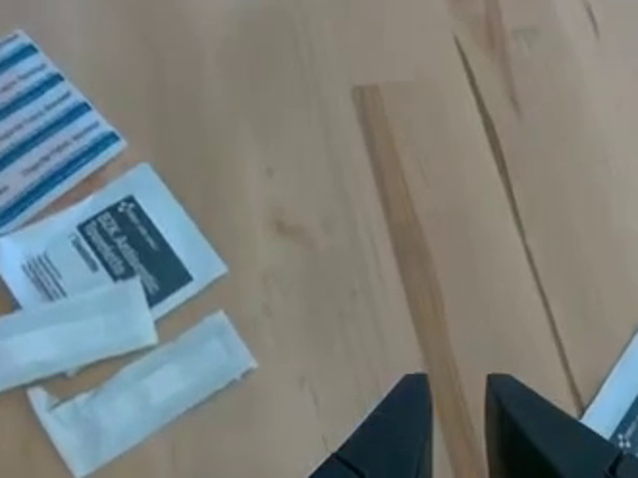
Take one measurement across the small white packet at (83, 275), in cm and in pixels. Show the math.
Physical span ≈ 5.6 cm
Opposite edges: (25, 305), (191, 220)
Apparent span = sqrt((191 - 25)^2 + (305 - 220)^2) = 186 px
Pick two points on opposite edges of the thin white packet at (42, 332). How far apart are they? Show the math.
Physical span ≈ 2.1 cm
Opposite edges: (35, 307), (55, 372)
Apparent span = sqrt((55 - 35)^2 + (372 - 307)^2) = 68 px
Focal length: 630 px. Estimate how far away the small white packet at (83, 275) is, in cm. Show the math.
Depth = focal length * physical span / apparent span = 630 * 5.6 / 186 = 19.0 cm
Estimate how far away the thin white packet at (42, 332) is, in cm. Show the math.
Depth = focal length * physical span / apparent span = 630 * 2.1 / 68 = 19.5 cm
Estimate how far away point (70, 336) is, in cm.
18.9
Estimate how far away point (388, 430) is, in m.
0.08
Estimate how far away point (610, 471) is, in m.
0.07
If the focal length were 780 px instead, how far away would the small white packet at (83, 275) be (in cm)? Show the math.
Depth = focal length * physical span / apparent span = 780 * 5.6 / 186 = 23.5 cm
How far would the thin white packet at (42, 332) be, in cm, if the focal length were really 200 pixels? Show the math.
Depth = focal length * physical span / apparent span = 200 * 2.1 / 68 = 6.2 cm
